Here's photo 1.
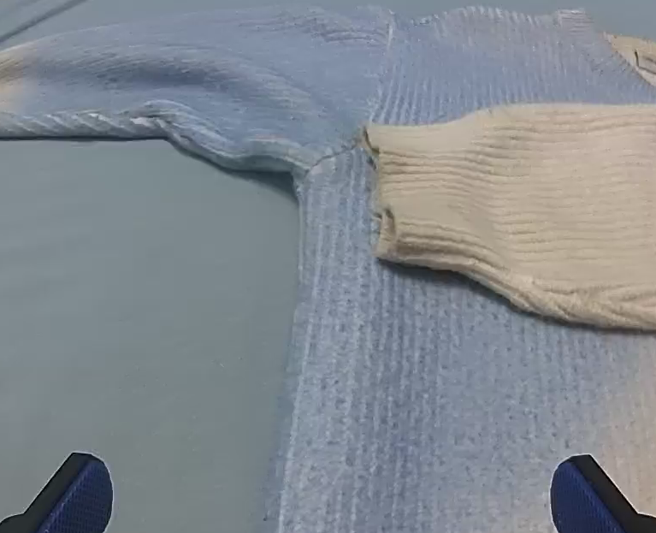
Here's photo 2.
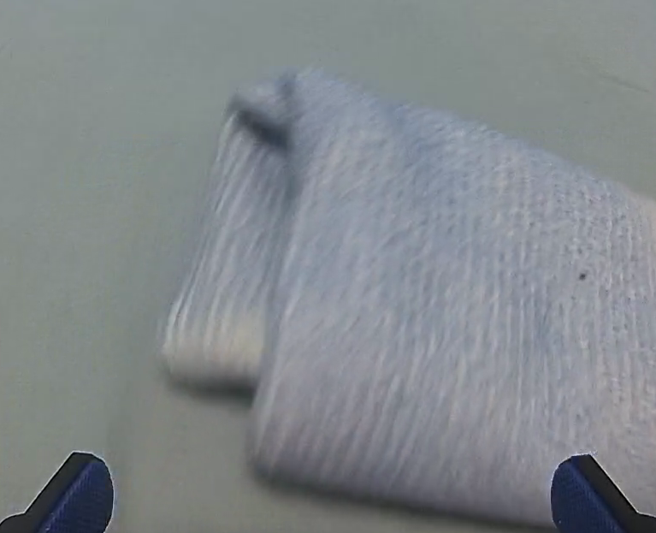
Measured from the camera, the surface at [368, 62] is 34 cm away.
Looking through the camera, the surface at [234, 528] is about 19 cm away.
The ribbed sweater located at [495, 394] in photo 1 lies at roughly 22 cm from the camera.
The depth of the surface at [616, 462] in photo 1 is 19 cm.
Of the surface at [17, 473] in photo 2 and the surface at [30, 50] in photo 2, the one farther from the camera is the surface at [30, 50] in photo 2.
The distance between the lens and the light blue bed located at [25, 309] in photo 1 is 26 cm.
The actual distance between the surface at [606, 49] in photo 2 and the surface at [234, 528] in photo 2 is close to 51 cm.
